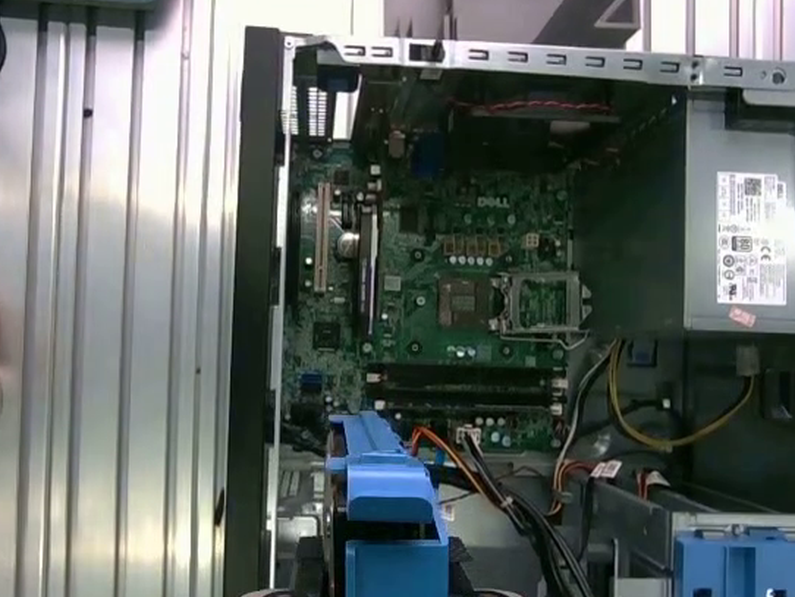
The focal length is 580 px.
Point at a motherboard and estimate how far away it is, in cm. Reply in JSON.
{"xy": [434, 288], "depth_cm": 47.3}
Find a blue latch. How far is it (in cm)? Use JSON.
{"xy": [750, 574], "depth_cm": 32.1}
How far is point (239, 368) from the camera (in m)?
0.307
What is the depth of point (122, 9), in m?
0.488
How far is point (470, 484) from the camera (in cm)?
41.8
